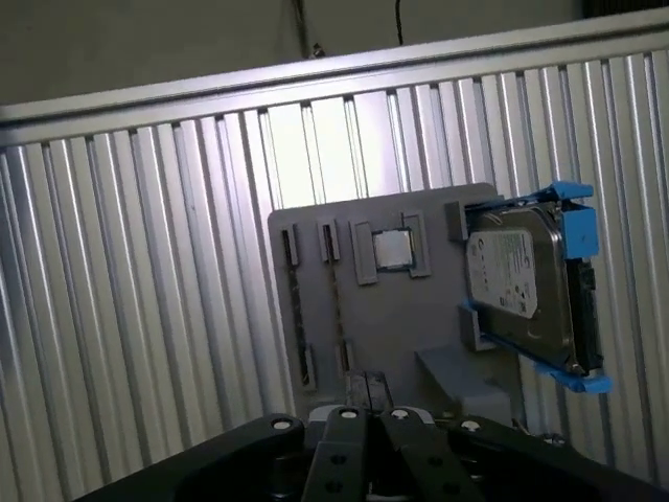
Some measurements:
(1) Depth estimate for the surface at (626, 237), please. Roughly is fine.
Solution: 38 cm.
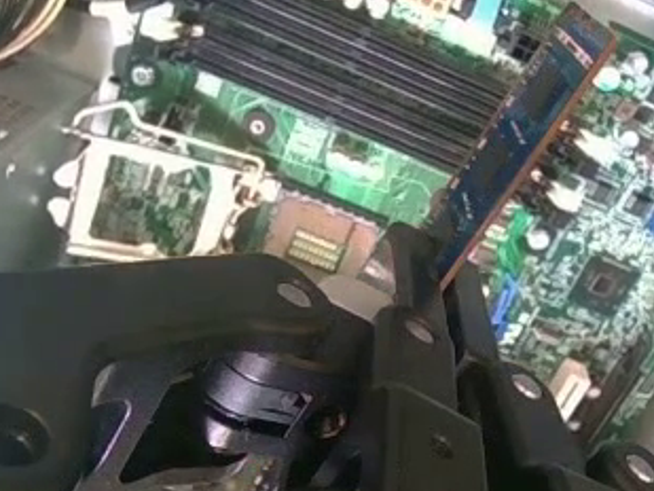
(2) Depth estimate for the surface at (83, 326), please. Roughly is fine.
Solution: 9 cm.
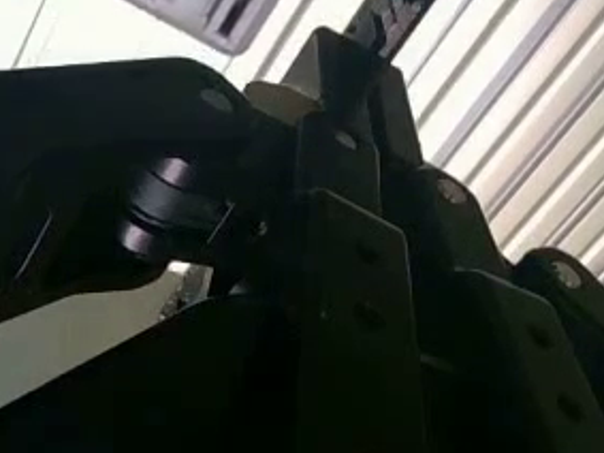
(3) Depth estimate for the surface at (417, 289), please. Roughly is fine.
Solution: 11 cm.
